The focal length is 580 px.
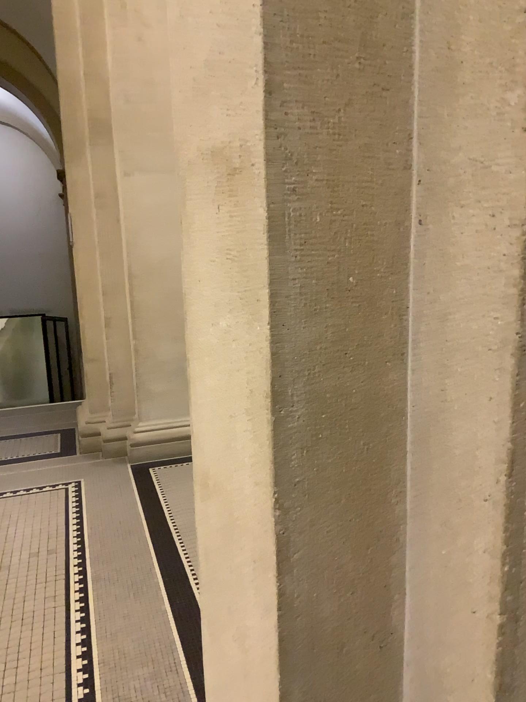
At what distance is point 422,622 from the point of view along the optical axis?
2.48ft

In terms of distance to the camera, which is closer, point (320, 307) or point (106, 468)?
point (320, 307)

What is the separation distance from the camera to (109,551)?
3.02 meters

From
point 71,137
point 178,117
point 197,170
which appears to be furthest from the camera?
point 71,137

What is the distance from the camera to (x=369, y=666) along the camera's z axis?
80 cm

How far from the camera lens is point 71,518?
340 centimetres

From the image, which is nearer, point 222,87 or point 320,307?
point 320,307

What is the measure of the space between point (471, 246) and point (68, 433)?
4820 mm

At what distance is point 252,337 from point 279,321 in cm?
6

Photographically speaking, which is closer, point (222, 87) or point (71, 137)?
point (222, 87)

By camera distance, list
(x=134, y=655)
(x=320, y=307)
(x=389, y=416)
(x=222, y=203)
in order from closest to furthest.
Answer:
(x=320, y=307)
(x=389, y=416)
(x=222, y=203)
(x=134, y=655)

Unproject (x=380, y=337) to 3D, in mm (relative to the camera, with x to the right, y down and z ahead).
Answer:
(146, -7, 718)

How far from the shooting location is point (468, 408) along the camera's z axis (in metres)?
0.63

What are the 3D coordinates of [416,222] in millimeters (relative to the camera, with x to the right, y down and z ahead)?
(183, -143, 689)

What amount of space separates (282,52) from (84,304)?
392 cm

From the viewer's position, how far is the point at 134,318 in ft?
13.9

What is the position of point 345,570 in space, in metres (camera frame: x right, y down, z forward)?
(0.11, 0.29, 0.76)

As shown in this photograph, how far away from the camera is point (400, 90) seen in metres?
0.67

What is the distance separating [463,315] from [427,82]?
26cm

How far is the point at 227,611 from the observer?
3.29 feet

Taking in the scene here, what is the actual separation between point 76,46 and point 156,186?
3.48 feet

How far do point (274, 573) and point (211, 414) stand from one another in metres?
0.34

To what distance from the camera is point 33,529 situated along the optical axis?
10.8 feet
